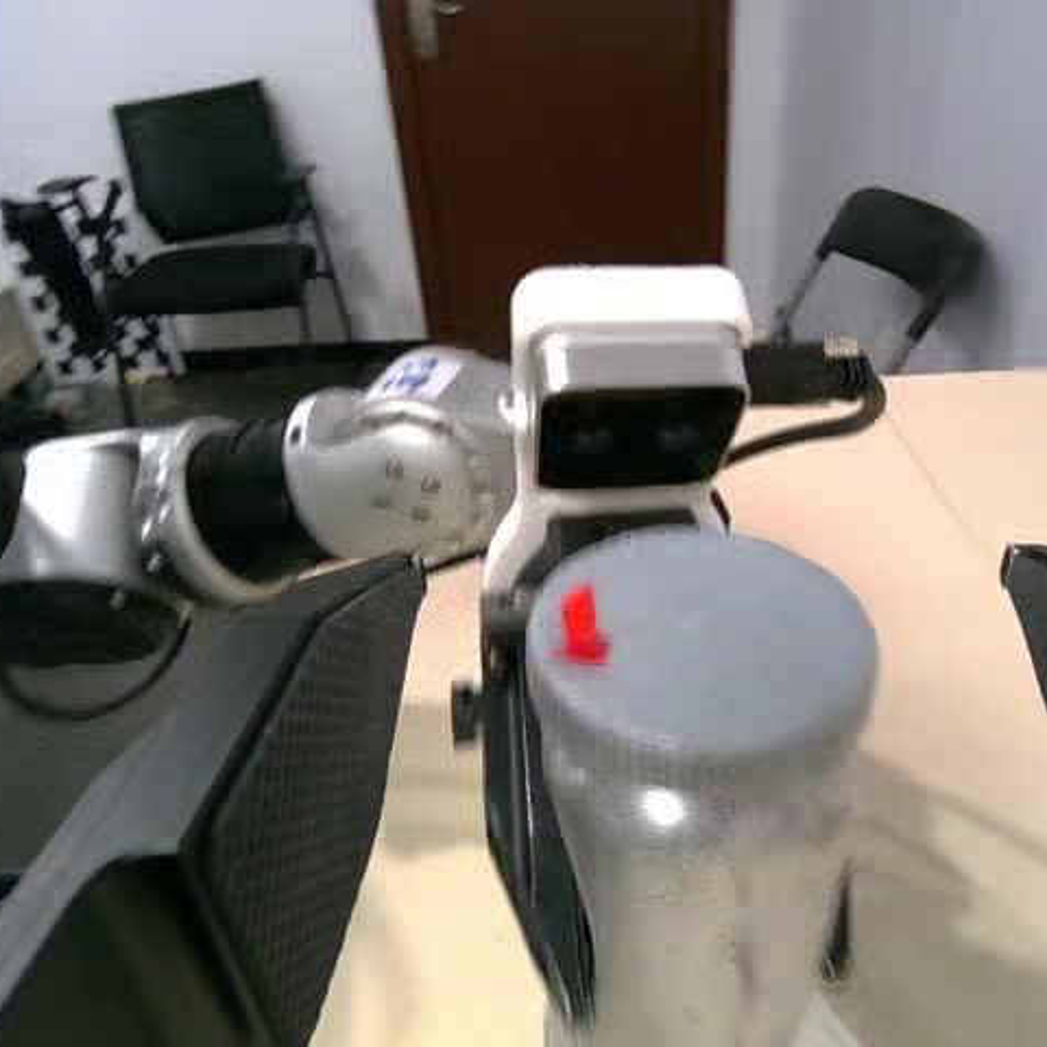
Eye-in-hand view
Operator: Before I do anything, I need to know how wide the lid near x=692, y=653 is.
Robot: approximately 4.0 centimetres
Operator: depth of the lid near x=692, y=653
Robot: approximately 9.3 centimetres
